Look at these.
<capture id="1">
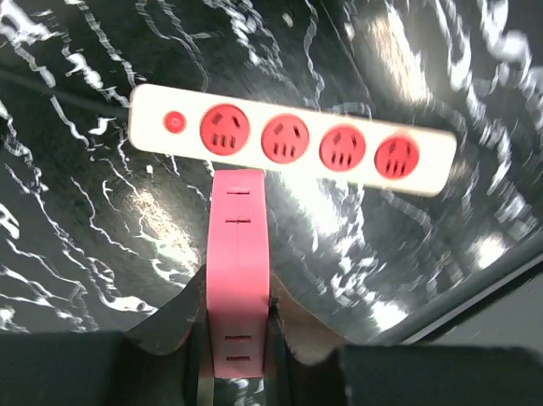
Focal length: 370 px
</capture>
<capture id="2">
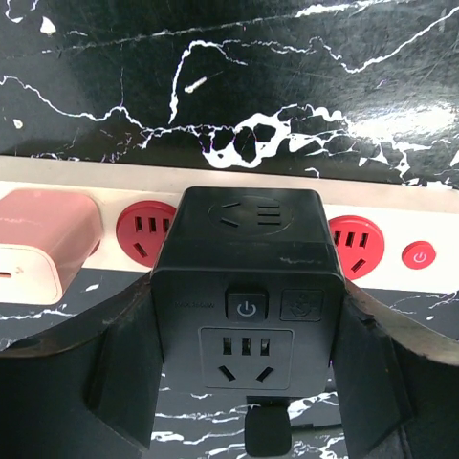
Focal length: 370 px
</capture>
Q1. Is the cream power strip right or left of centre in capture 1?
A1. left

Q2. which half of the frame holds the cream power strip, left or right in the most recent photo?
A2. right

